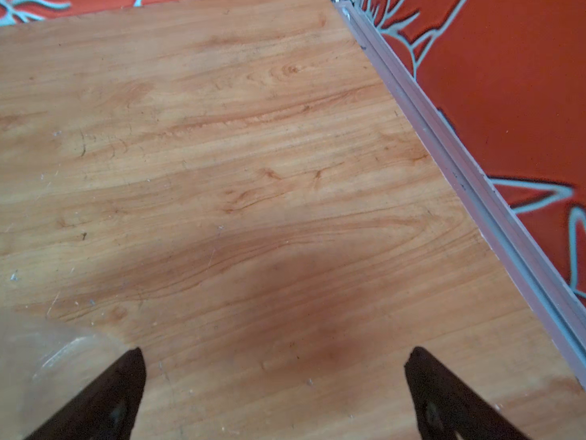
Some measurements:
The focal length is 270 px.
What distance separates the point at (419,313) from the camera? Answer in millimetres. 184 mm, roughly.
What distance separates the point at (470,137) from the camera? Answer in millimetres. 296 mm, roughly.
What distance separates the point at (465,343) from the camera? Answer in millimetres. 179 mm, roughly.
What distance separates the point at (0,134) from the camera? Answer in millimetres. 219 mm, roughly.
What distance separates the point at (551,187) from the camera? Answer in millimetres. 238 mm, roughly.
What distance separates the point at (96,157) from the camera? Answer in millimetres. 216 mm, roughly.
